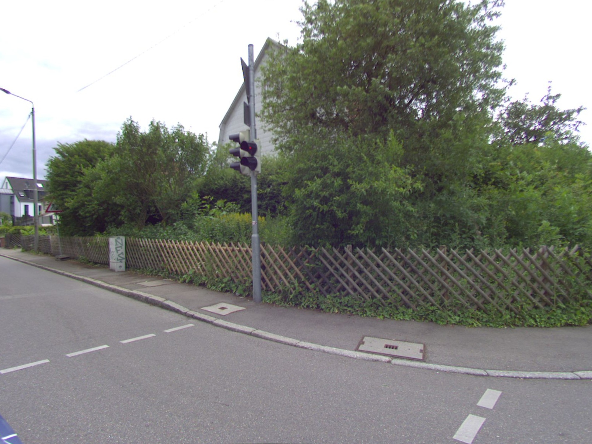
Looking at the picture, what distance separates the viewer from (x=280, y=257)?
7.86 metres

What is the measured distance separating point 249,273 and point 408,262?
3.49 meters

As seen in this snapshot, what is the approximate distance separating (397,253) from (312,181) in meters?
2.06

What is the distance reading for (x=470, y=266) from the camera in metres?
5.61

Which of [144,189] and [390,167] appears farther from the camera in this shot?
[144,189]

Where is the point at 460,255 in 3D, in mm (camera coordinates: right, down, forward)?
(2773, 550, 6453)

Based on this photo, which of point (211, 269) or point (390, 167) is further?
point (211, 269)

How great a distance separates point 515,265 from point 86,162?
16259mm

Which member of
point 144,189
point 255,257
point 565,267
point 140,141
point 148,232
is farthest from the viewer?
point 148,232

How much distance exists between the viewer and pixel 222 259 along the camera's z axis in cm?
885

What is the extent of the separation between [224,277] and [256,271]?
1043mm

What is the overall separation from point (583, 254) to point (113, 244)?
1172cm

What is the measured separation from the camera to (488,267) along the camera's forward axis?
18.4 ft

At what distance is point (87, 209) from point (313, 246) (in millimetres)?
11483

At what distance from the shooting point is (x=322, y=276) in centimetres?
677

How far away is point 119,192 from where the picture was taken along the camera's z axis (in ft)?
47.4

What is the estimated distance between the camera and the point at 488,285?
5.70 metres

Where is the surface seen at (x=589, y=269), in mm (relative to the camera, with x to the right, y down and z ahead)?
(4252, 671, 5667)

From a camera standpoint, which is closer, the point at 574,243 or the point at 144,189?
the point at 574,243

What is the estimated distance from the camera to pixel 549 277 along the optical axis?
5673 millimetres

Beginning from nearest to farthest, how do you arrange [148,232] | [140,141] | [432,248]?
[432,248], [140,141], [148,232]

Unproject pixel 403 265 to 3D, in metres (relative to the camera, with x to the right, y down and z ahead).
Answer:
(1.79, 0.72, 6.32)

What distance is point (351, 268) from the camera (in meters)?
6.20
